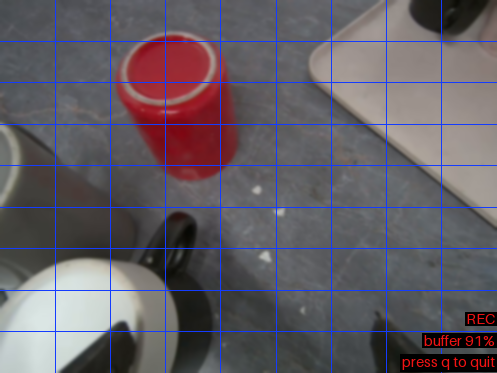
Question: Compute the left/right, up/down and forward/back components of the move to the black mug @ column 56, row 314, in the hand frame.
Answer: Travel 80 millimetres to the left, 3 millimetres up and 8 millimetres forward.

